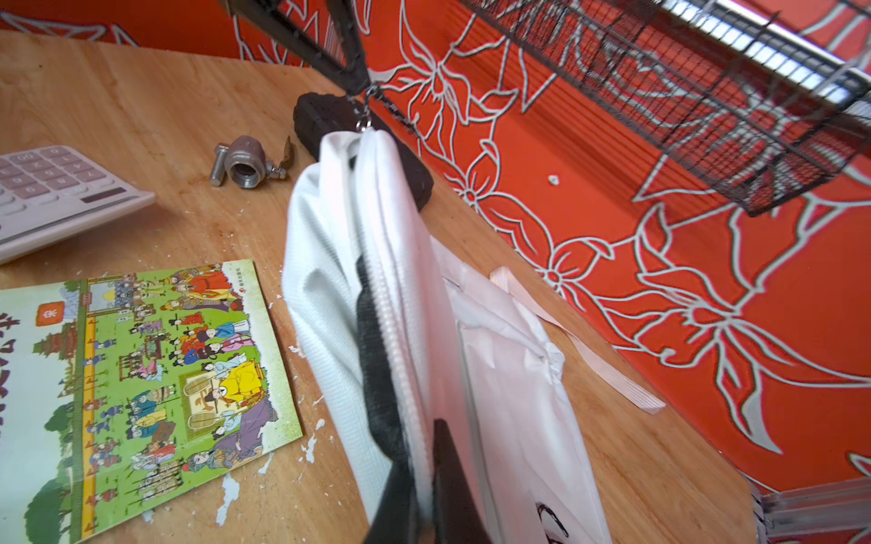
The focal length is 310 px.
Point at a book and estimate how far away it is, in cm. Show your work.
Pixel: (146, 395)
Edges: (125, 274), (153, 507)
Size in pixels = sqrt((153 - 125)**2 + (507 - 274)**2) = 235 px
Physical size ~ 18.8 cm
Depth = focal length * physical size / size in pixels = 310 * 18.8 / 235 = 24.8 cm
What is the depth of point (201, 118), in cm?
46.6
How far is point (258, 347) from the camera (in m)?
0.28
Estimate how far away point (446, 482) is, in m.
0.07
